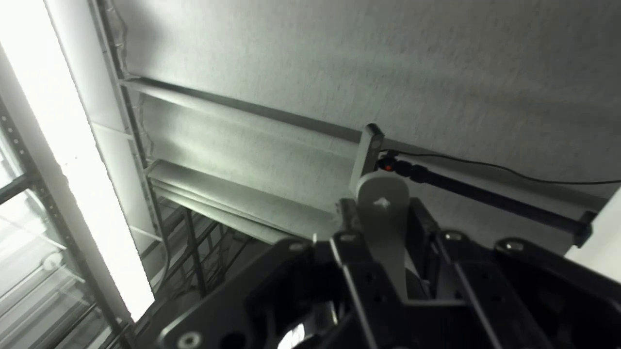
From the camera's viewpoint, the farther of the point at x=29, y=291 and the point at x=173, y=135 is the point at x=29, y=291.
